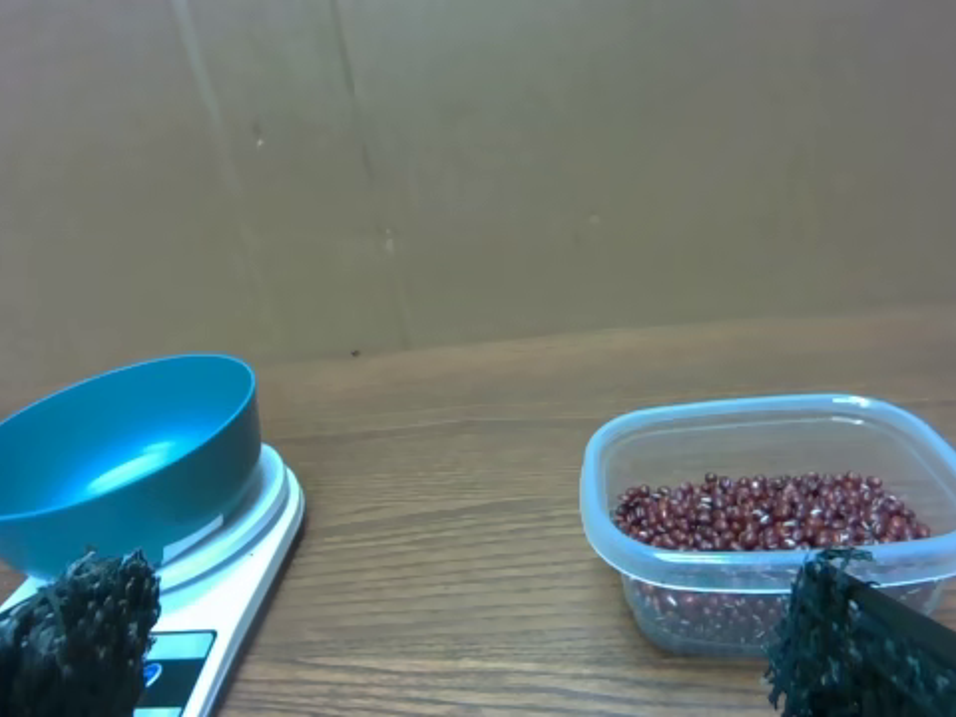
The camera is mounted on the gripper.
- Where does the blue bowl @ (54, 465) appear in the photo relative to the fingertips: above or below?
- above
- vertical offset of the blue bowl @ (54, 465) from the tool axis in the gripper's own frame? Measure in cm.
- down by 16.1 centimetres
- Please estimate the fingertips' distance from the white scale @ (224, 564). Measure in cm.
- 30.7 centimetres
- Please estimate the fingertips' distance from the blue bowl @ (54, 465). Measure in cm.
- 41.3 centimetres
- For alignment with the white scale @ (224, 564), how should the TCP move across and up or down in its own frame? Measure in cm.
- left by 14.1 centimetres / down by 18.2 centimetres
